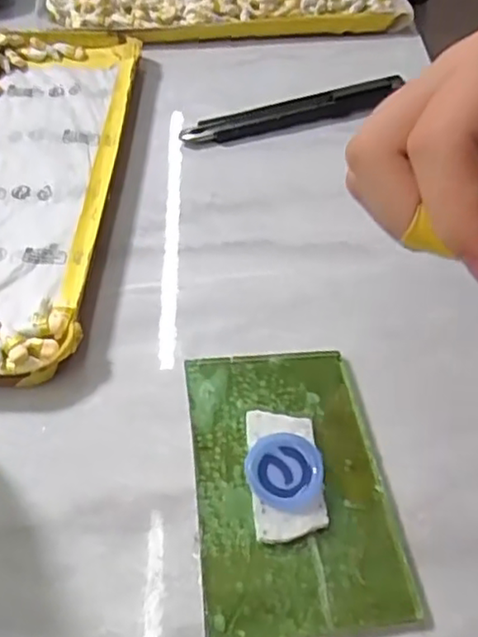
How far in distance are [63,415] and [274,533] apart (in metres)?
0.094

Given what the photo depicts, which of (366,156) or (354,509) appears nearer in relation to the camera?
(366,156)

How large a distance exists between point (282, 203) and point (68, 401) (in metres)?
0.143

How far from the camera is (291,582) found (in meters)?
0.215

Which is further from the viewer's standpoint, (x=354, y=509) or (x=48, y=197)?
(x=48, y=197)

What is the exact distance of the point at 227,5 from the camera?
0.409 m

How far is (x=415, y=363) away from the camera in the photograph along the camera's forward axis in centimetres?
26.6

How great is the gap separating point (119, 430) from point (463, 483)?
0.422 ft

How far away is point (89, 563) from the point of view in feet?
0.731

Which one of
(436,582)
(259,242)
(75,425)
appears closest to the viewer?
(436,582)

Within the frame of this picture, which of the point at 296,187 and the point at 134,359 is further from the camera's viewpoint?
the point at 296,187

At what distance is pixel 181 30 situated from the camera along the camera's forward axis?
15.58 inches

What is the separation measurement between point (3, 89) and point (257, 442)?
26.5 cm

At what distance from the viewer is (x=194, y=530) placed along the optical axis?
22.8 centimetres

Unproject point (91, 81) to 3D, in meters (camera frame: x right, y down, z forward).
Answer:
(-0.088, -0.141, 0.375)

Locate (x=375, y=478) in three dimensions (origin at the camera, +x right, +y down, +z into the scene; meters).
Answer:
(0.049, 0.057, 0.237)

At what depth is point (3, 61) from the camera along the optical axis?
38.0cm

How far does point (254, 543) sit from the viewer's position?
8.76 inches

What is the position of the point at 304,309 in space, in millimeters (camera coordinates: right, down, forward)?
(29, -4, 284)

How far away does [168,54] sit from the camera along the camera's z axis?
1.298 ft

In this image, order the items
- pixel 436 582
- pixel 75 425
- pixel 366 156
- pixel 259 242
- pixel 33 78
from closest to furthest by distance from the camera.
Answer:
1. pixel 366 156
2. pixel 436 582
3. pixel 75 425
4. pixel 259 242
5. pixel 33 78

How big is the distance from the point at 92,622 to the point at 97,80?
0.958ft

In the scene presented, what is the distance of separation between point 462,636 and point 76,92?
324 millimetres
